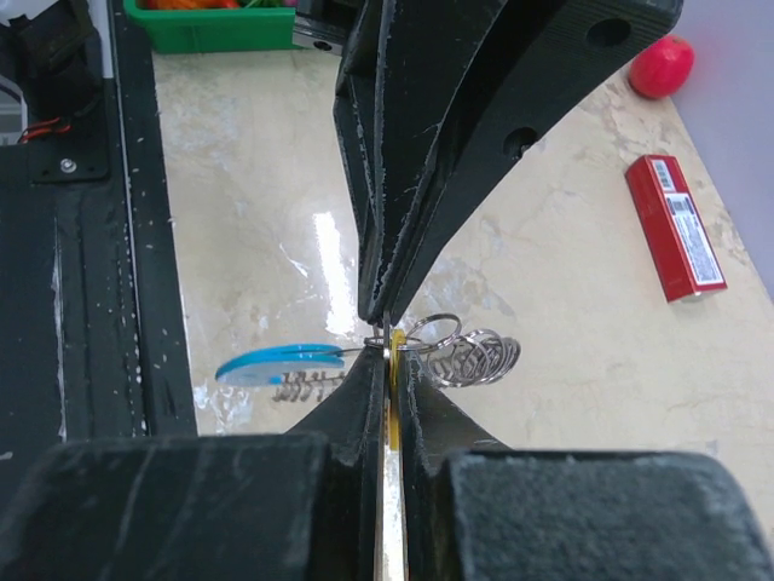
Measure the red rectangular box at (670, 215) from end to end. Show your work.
True size ~ 18.7 cm
Edges: (649, 155), (698, 296)
Size in the image = sqrt((698 - 649)**2 + (296 - 155)**2) = 149 px
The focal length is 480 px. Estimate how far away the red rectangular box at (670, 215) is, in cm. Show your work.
Depth = focal length * true size / size in the image = 480 * 18.7 / 149 = 60.2 cm
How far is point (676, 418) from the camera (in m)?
0.53
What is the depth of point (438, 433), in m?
0.08
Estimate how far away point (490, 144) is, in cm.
11.5
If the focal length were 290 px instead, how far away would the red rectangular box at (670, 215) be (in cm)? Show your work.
Depth = focal length * true size / size in the image = 290 * 18.7 / 149 = 36.4 cm
